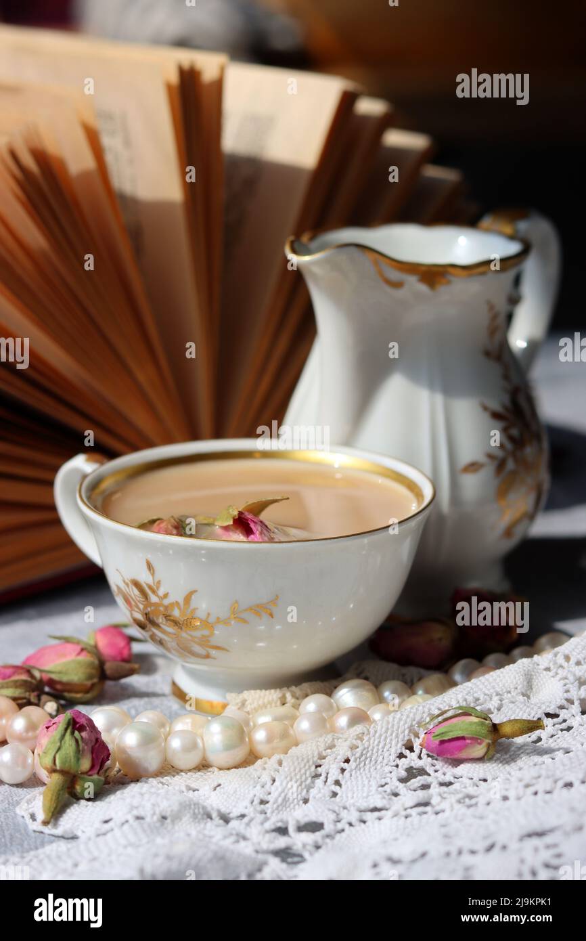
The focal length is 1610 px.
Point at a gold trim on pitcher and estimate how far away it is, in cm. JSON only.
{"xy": [421, 268], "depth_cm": 44.6}
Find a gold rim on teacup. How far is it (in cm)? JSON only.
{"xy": [260, 455], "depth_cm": 45.4}
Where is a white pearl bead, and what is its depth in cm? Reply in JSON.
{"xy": [140, 749], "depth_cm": 38.2}
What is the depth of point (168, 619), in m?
0.403
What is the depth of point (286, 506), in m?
0.425
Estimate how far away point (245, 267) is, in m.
0.540
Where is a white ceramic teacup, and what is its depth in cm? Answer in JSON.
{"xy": [243, 581], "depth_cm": 39.2}
